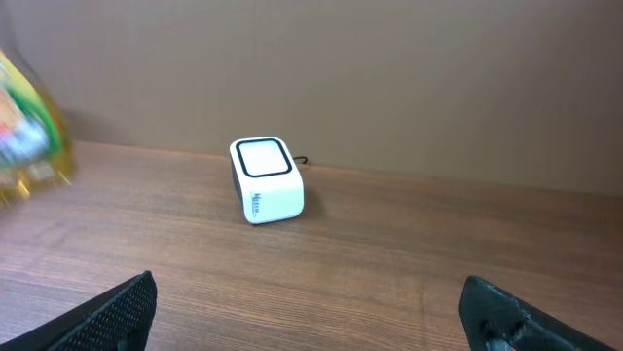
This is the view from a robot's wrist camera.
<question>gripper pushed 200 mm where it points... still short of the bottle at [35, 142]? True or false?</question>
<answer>false</answer>
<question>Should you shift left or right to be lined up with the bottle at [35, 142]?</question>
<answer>Left, that's it.</answer>
